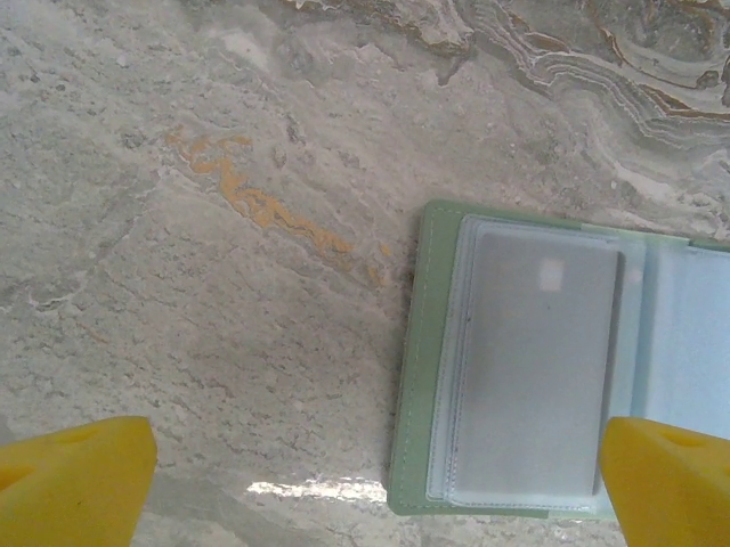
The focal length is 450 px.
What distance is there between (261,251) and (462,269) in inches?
2.64

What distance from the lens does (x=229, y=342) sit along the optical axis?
148 mm

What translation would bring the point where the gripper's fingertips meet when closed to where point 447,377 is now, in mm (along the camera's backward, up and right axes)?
(-57, 0, 24)

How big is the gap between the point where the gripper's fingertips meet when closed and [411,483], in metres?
0.065

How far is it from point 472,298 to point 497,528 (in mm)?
83

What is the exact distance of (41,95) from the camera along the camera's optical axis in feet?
0.468

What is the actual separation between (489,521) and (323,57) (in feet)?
0.564

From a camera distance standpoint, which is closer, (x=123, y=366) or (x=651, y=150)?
(x=123, y=366)

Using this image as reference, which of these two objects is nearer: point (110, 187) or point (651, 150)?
point (110, 187)

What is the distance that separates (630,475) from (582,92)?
13.4cm

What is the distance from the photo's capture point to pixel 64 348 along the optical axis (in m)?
0.142

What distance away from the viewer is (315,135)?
0.152m

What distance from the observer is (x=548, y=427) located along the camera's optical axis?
0.496 feet

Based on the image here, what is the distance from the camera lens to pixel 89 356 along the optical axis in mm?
143

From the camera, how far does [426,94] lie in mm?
156

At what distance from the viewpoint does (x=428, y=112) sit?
156 millimetres

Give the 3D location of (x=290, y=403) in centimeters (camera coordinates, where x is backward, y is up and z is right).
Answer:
(-15.0, -4.3, -2.7)

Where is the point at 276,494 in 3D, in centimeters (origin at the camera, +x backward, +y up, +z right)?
(-14.9, -7.4, -3.1)

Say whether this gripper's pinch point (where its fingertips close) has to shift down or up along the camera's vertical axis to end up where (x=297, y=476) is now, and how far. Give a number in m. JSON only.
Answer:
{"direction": "down", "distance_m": 0.033}

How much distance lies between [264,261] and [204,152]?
41mm

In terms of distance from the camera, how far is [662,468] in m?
0.074

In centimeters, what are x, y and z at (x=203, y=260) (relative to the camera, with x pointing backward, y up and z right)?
(-14.7, 0.5, -5.5)

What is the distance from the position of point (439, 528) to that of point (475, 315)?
0.250 ft

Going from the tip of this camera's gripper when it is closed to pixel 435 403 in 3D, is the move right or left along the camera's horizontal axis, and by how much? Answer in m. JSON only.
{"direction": "right", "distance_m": 0.020}
